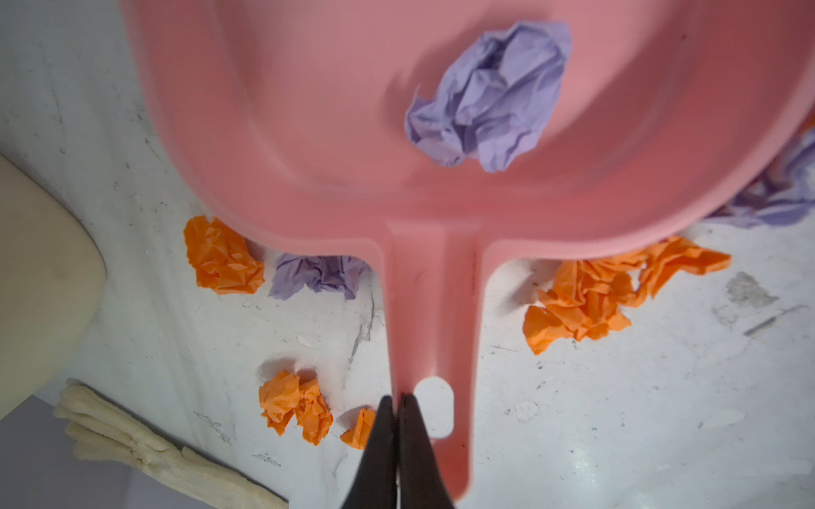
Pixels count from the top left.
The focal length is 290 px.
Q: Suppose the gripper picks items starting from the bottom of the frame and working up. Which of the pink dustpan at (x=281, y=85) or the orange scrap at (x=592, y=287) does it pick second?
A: the pink dustpan
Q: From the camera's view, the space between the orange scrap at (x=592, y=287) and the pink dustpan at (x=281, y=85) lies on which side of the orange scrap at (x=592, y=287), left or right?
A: left
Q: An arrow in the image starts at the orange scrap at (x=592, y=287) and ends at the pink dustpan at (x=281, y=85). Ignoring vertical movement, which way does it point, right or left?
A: left
